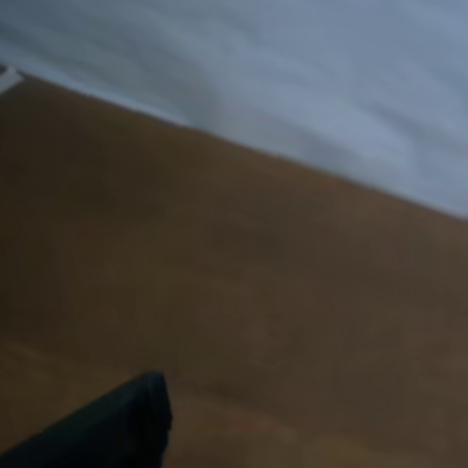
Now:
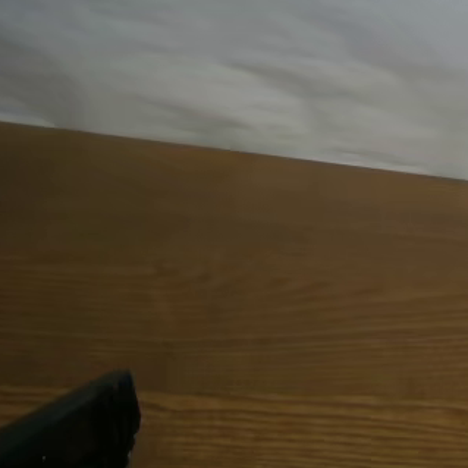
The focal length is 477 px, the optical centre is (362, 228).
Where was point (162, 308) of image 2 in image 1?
[257, 328]
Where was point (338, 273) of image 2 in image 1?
[413, 325]
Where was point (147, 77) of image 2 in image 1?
[279, 100]
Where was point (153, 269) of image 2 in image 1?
[254, 286]
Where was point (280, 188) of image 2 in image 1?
[374, 223]
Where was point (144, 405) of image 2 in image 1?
[233, 419]
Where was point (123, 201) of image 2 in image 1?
[238, 211]
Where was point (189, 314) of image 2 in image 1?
[279, 339]
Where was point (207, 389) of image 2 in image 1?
[285, 417]
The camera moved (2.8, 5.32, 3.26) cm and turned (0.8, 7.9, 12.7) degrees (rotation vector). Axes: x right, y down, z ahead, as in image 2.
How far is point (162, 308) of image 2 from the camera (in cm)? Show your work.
In image 1: (257, 328)
Lens distortion: small
With the camera's turn undone = (257, 328) rotated by (-0.8, -7.9, -12.7) degrees = (212, 368)
Shift in y = 368 − 308 = 60 px
Pixels from centre = 368 − 228 = 140 px
Depth = (focal length × move down − pixels from centre × move ahead) ÷ shift = (477 × 5.32 − 140 × 3.26) ÷ 60 = (2537.64 − 456.4) ÷ 60 = 2081.24 ÷ 60 = 34.7 cm
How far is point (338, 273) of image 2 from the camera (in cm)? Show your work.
In image 1: (413, 325)
Lens distortion: small
With the camera's turn undone = (413, 325) rotated by (-0.8, -7.9, -12.7) degrees = (368, 325)
Shift in y = 325 − 273 = 52 px
Pixels from centre = 325 − 228 = 97 px
Depth = (focal length × move down − pixels from centre × move ahead) ÷ shift = (477 × 5.32 − 97 × 3.26) ÷ 52 = (2537.64 − 316.22) ÷ 52 = 2221.42 ÷ 52 = 42.7 cm
